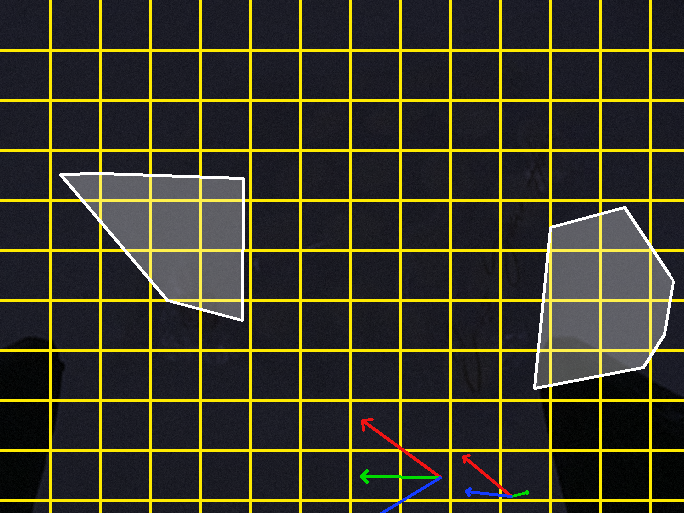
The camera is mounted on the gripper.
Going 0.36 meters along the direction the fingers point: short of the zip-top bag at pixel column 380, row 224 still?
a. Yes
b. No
b
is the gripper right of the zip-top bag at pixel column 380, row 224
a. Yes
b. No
b
